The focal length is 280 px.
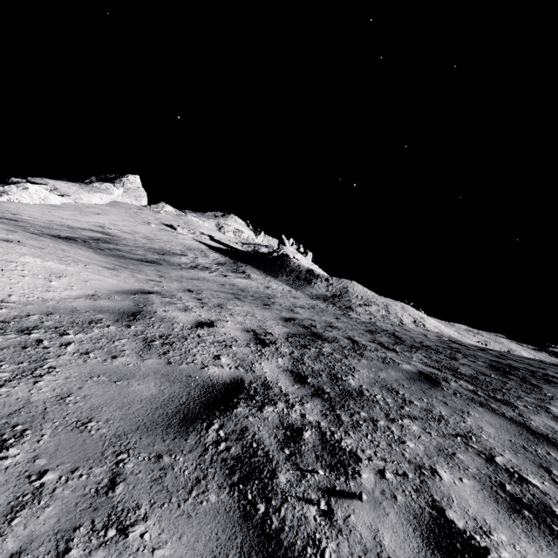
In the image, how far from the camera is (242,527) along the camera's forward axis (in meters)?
1.46

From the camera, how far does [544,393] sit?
568 centimetres

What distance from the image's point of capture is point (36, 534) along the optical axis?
3.97 ft

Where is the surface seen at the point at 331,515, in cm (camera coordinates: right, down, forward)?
(31, 141, 166)

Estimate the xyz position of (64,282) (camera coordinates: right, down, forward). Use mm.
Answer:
(-3665, 67, 4758)

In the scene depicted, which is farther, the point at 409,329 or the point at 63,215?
the point at 63,215

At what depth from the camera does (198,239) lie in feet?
127

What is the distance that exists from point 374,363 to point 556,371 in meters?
8.85

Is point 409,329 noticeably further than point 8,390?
Yes

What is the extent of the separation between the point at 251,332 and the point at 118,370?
2899 millimetres

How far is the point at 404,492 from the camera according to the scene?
6.52ft

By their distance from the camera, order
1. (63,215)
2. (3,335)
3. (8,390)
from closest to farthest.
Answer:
(8,390), (3,335), (63,215)

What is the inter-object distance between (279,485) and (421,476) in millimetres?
1225

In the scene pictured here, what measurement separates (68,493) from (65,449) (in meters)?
0.33

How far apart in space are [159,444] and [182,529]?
24.2 inches

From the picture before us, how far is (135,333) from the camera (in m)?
3.64

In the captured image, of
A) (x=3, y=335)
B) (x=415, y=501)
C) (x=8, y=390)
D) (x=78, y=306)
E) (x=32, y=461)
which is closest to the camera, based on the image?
(x=32, y=461)

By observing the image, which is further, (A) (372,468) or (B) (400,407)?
(B) (400,407)

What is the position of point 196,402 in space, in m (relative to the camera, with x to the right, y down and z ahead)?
(-0.72, 1.08, 2.45)

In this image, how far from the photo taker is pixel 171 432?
6.62ft

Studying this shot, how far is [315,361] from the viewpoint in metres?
4.66

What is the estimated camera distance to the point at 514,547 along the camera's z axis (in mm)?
1728

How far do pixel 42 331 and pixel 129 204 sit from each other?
47547 millimetres
